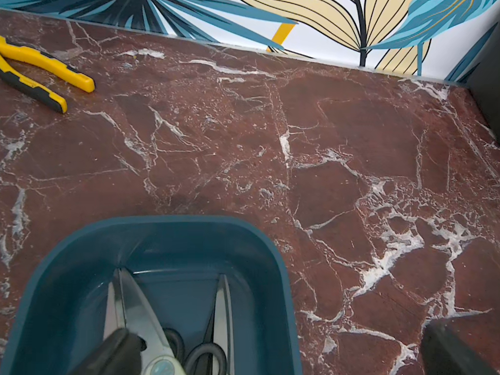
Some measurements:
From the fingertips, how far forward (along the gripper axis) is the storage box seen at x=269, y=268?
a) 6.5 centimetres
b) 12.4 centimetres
b
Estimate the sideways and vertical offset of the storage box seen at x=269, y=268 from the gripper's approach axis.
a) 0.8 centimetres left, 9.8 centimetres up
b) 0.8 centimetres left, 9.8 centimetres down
b
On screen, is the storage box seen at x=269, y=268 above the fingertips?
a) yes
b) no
a
